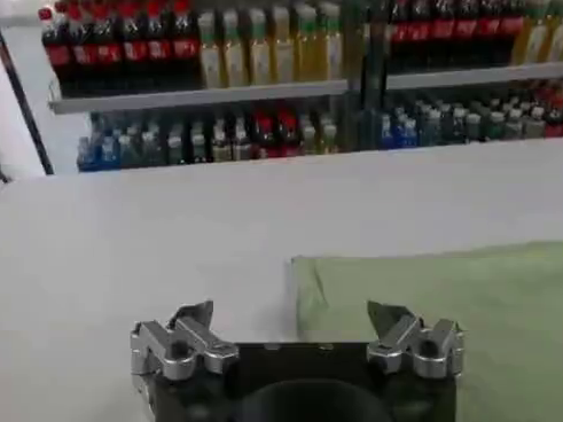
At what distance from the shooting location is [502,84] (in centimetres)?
146.3

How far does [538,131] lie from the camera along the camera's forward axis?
1305mm

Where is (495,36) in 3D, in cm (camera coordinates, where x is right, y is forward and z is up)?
(65.5, 117.8, 53.5)

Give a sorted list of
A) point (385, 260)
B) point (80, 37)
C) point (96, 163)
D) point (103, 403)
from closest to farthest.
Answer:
point (103, 403)
point (385, 260)
point (80, 37)
point (96, 163)

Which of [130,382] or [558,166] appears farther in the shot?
[558,166]

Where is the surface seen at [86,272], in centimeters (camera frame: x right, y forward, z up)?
(-16.9, 32.1, -5.3)

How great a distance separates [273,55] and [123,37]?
0.430 meters

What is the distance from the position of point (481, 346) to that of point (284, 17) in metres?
1.073

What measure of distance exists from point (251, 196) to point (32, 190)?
0.906 ft

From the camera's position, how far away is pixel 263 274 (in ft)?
1.025

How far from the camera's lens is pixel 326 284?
30.0 cm

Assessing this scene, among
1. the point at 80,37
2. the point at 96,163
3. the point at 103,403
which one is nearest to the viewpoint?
the point at 103,403

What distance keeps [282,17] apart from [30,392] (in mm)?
1109

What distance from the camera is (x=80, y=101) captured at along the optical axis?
108.8 centimetres

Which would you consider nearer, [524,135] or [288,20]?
[288,20]

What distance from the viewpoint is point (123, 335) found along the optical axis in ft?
0.857

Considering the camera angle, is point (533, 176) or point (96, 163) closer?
point (533, 176)

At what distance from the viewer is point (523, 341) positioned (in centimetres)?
25.0

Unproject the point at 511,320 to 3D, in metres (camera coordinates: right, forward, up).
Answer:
(0.160, 0.265, -0.076)

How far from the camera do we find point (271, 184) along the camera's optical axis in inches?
17.74

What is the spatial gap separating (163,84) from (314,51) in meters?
0.463

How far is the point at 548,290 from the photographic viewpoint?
287mm

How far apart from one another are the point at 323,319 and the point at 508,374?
116mm
